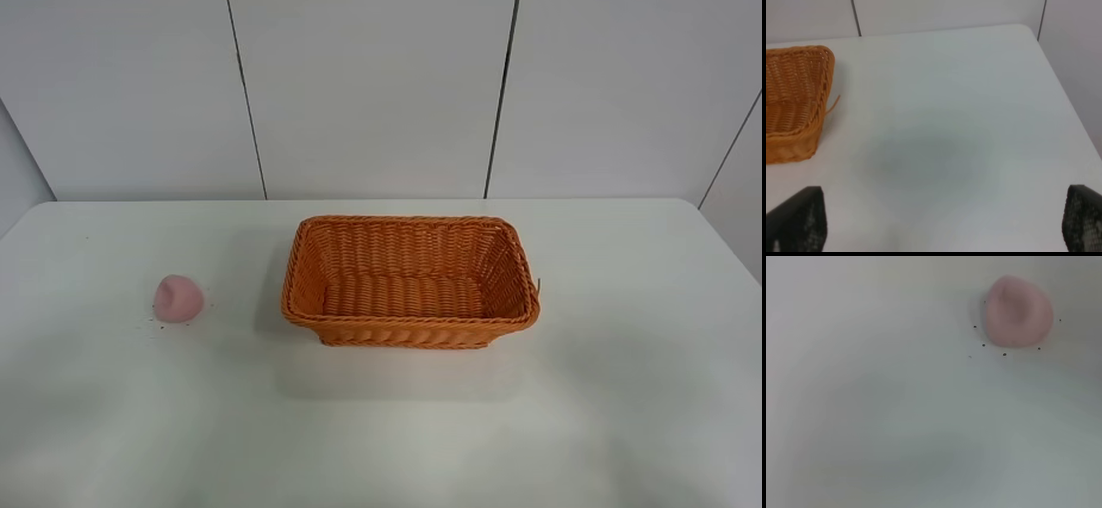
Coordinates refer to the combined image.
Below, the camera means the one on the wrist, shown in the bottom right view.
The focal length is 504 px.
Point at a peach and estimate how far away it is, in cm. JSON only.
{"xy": [1019, 311], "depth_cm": 48.3}
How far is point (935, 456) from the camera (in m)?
0.427
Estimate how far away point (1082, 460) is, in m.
0.425
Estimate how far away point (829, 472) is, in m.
0.420
